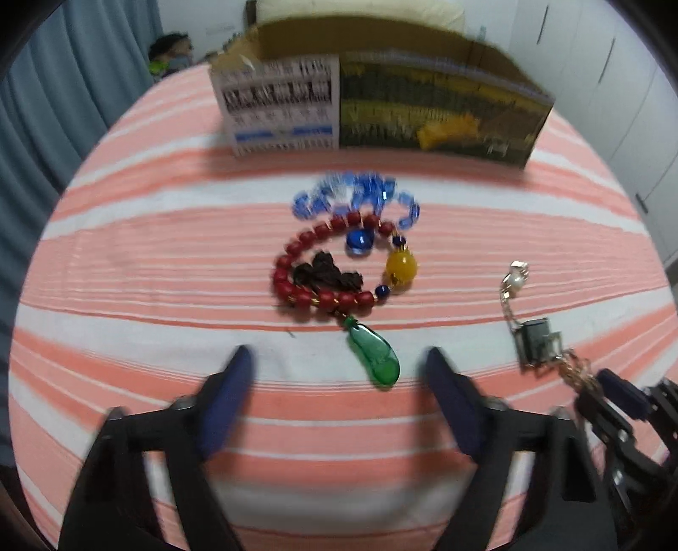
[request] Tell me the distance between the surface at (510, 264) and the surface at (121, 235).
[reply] 0.288 metres or so.
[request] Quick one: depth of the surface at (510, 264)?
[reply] That's 0.145 metres.
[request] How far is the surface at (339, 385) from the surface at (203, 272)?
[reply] I get 0.100 metres.
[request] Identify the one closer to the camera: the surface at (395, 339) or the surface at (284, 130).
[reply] The nearer one is the surface at (395, 339).
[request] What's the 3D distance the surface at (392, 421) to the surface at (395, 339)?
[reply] ~0.041 metres
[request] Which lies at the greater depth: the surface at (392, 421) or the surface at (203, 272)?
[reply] The surface at (203, 272), I'd say.
